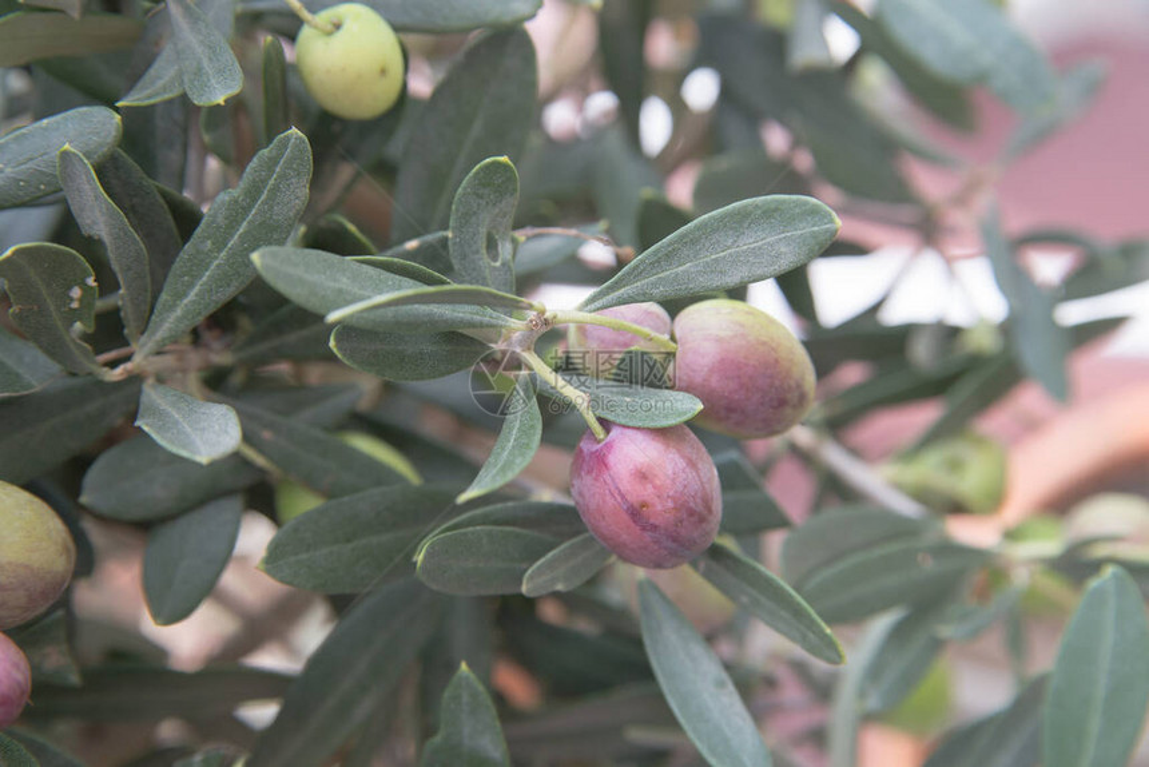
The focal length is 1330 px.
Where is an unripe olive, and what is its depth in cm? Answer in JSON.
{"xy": [647, 493], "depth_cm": 15.6}
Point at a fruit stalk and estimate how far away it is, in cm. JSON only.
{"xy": [613, 326], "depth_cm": 15.4}
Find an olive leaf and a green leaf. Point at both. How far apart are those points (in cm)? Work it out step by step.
Olive leaf: at (723, 251), depth: about 15.9 cm
Green leaf: at (158, 692), depth: about 22.0 cm
Gap in the image plane: about 10.9 cm
Depth gap = 22.0 - 15.9 = 6.1 cm
Distance = sqrt(gap in the image plane^2 + depth gap^2) = sqrt(10.9^2 + 6.1^2) = 12.5 cm
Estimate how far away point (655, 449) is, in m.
0.16
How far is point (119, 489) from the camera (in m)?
0.18
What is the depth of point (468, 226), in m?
0.16
